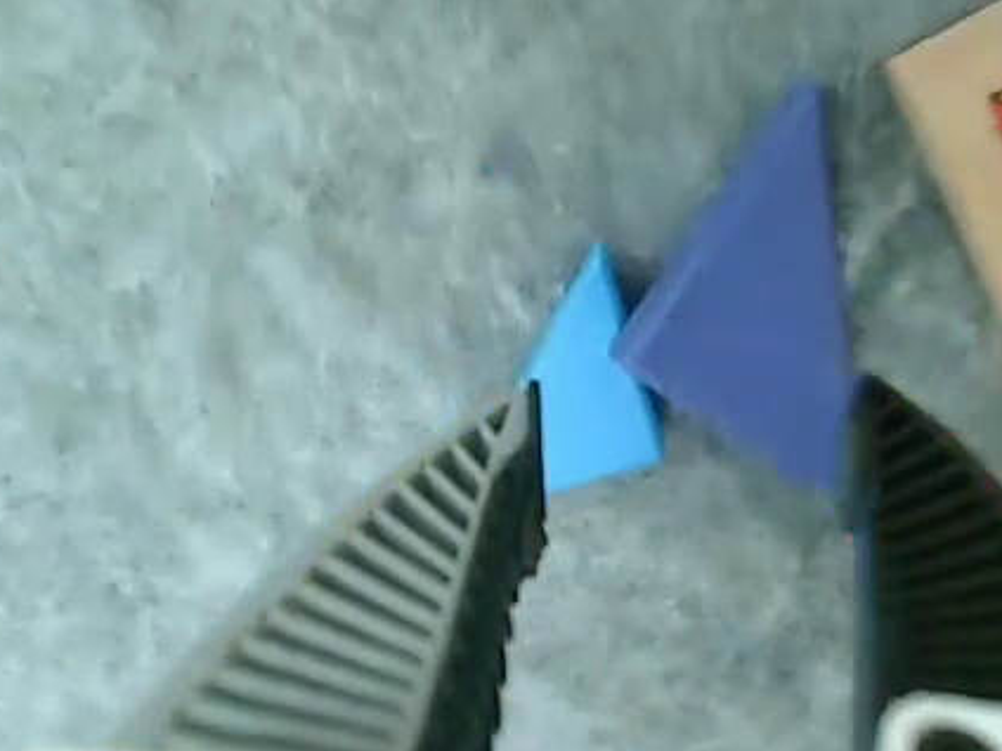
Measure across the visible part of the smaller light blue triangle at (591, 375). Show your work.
Actual size ≈ 2.9 cm
Opposite edges: (574, 279), (609, 474)
Size in pixels = √((609 - 574)² + (474 - 279)²) = 198 px
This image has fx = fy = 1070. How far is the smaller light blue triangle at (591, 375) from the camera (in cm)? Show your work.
Depth = focal length × actual size / size in pixels = 1070 × 2.9 / 198 = 15.7 cm
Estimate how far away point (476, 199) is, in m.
0.156
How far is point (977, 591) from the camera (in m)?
0.091
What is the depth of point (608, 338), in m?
0.154
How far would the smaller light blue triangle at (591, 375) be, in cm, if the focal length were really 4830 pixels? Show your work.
Depth = focal length × actual size / size in pixels = 4830 × 2.9 / 198 = 70.7 cm
